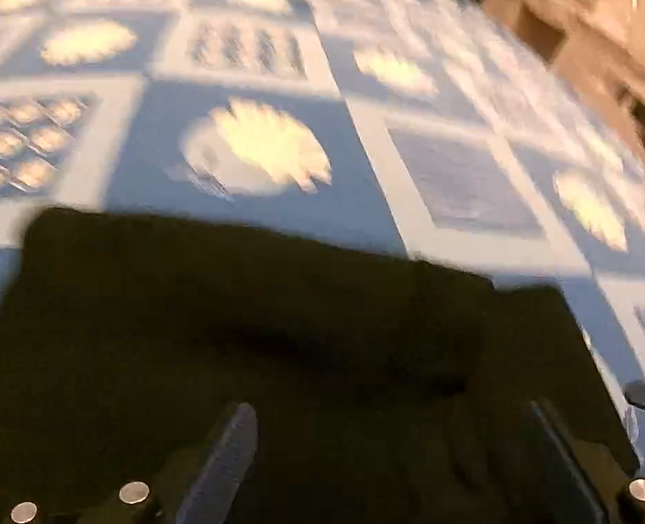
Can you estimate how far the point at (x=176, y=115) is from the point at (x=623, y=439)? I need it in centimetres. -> 42.7 cm.
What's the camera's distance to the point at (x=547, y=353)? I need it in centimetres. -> 22.6 cm.
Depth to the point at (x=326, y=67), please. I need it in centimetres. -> 51.2 cm.
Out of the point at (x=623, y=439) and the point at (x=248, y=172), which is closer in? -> The point at (x=623, y=439).
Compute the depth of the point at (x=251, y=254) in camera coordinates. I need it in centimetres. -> 19.1 cm.
